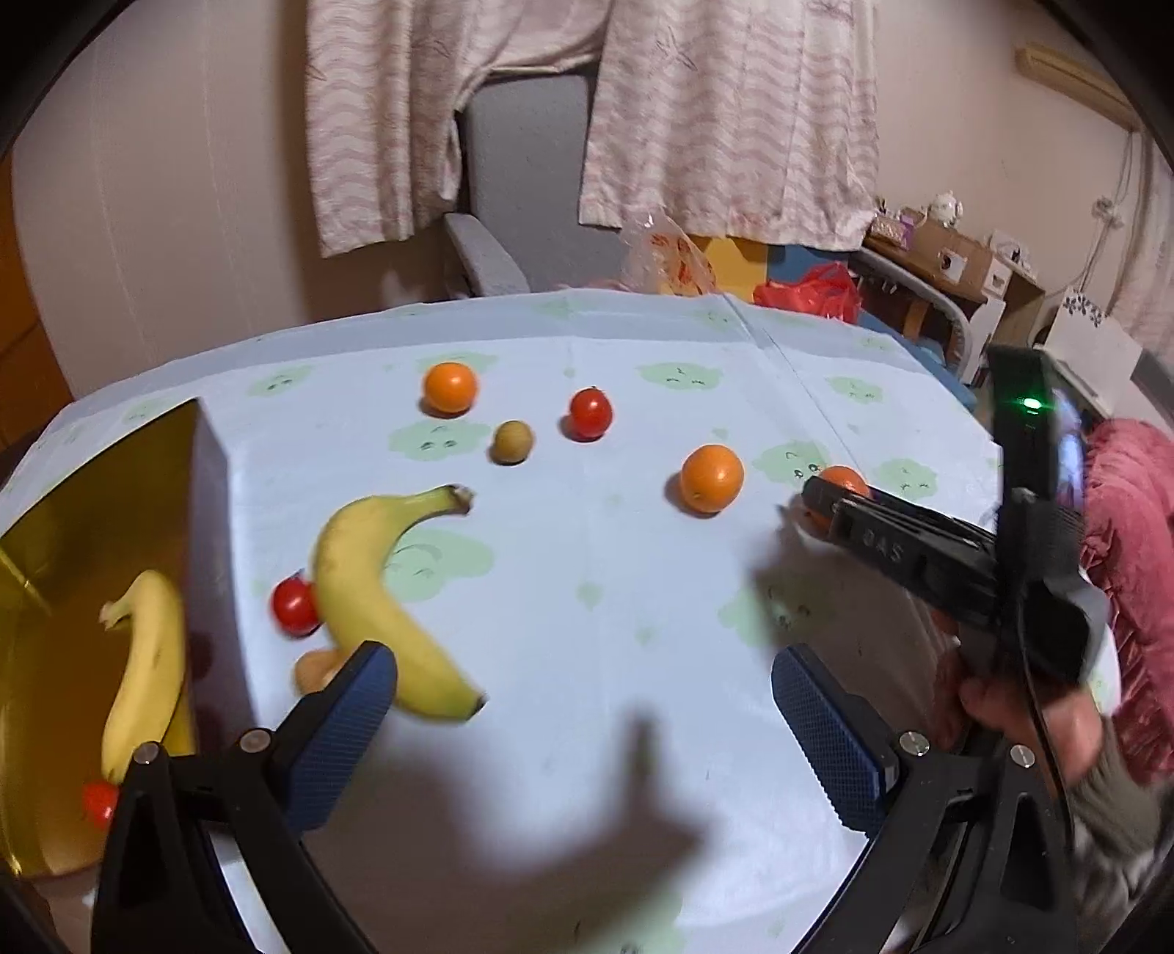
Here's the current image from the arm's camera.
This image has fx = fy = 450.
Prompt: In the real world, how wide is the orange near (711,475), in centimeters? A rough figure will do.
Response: 3

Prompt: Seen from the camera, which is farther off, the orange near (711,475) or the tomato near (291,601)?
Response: orange

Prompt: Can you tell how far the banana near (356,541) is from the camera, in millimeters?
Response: 187

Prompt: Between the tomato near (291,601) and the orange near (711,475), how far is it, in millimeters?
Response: 215

